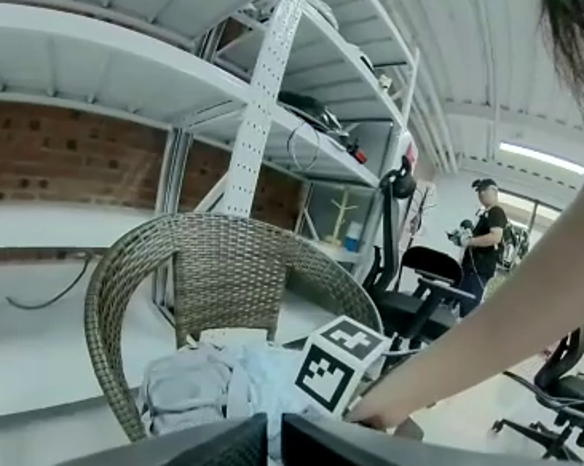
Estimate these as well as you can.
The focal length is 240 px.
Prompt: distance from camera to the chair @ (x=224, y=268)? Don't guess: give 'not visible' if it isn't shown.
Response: 52 cm.

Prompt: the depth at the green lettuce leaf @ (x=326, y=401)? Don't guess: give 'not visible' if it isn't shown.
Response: not visible

